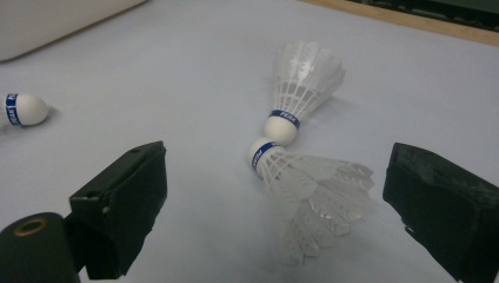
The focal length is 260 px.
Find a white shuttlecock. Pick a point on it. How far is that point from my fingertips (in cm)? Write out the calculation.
Where the fingertips would meet: at (269, 156), depth ~ 11.2 cm
White shuttlecock: at (308, 71), depth ~ 20.3 cm
Forward = object depth - fingertip depth = 20.3 - 11.2 = 9.1 cm
Right of the fingertips ~ 3.9 cm
Down from the fingertips ~ -6.2 cm
Straight-line distance = sqrt(forward**2 + right**2 + down**2) = sqrt(9.1**2 + 3.9**2 + (-6.2)**2) = 11.7 cm
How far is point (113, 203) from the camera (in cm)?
6.1
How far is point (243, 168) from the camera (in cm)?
19.6
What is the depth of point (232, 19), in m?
0.35
